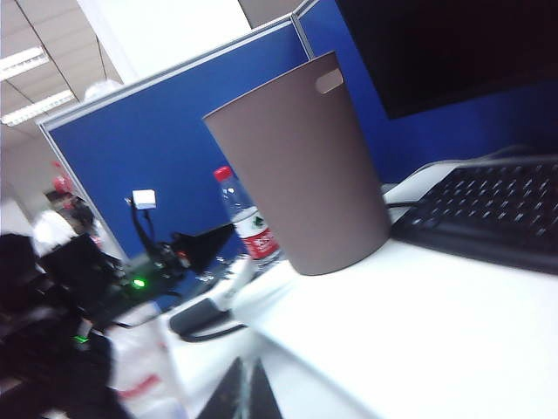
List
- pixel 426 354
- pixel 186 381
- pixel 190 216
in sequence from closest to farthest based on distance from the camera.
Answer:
1. pixel 426 354
2. pixel 186 381
3. pixel 190 216

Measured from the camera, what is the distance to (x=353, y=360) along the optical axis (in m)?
0.34

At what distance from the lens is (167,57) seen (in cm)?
185.2

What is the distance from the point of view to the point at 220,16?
1.96 metres

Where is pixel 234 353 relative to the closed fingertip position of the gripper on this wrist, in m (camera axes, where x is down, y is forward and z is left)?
(0.156, 0.434, 0.058)

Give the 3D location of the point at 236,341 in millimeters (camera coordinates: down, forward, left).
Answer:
(186, 554, 66)

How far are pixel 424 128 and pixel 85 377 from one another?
65.0cm

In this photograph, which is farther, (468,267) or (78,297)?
(78,297)

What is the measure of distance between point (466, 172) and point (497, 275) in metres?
0.19

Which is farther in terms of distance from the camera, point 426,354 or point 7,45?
point 7,45

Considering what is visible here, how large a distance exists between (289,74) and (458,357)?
311 mm

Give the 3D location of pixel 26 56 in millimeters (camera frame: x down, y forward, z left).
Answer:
(-1772, 4632, 3005)

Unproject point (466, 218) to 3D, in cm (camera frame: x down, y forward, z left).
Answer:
(1.1, 42.6, -19.5)

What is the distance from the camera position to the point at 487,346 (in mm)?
295

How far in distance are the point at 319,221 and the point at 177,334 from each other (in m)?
0.35

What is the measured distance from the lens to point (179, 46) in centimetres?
187.1

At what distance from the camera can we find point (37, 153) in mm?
5003

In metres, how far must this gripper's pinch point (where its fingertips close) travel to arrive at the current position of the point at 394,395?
0.24

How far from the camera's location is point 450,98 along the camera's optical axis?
467 mm

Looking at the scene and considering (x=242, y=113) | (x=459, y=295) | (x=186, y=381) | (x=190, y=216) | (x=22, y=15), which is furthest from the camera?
(x=22, y=15)

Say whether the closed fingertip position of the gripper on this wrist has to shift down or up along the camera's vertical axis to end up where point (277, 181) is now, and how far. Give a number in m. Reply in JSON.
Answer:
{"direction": "up", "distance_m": 0.070}

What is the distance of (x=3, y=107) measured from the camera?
4906mm

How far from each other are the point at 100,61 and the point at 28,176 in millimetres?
1705

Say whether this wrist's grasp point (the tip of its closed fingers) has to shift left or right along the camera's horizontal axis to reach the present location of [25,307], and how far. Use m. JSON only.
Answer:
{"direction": "left", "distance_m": 0.256}

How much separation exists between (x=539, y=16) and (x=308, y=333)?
0.36 metres

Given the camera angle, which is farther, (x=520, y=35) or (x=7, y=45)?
(x=7, y=45)

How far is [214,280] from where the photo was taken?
67.9 cm
